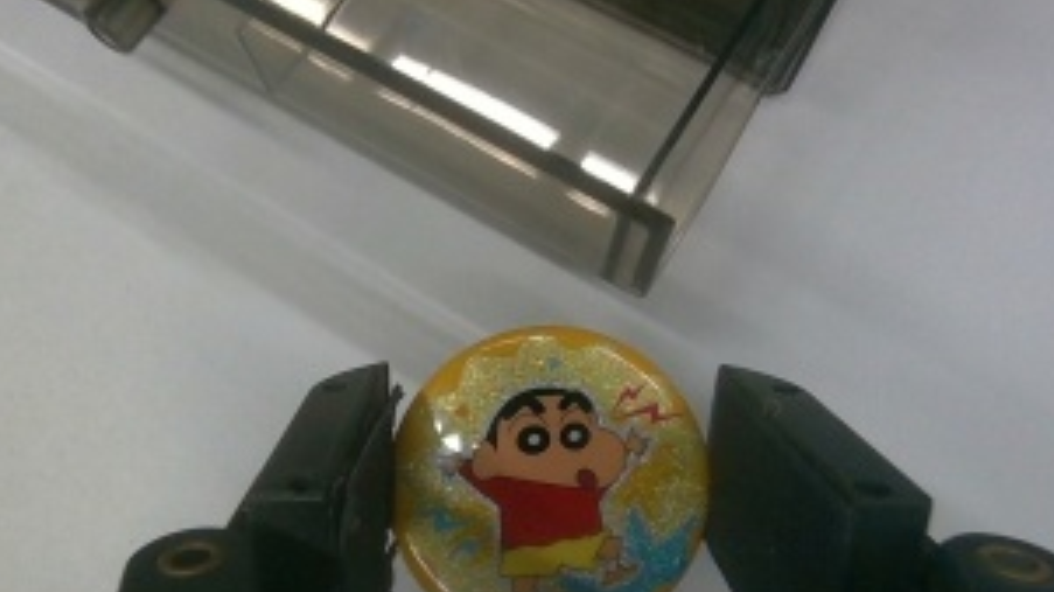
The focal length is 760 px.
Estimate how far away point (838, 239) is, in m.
0.165
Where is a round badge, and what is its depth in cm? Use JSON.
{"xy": [551, 453], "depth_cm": 8.7}
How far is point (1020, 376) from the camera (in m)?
0.156
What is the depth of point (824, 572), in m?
0.071
